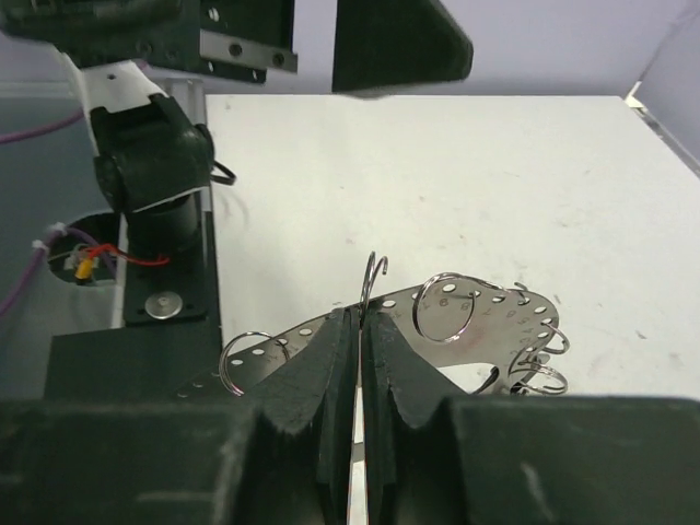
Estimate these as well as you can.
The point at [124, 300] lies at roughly 0.424 meters from the camera.
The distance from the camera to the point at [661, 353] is 0.474 meters.
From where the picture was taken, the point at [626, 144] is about 0.721 meters away.
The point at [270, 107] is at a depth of 0.653 meters.
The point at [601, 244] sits 0.568 meters from the camera.
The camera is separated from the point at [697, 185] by 0.678 meters.
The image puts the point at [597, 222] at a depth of 0.593 meters.
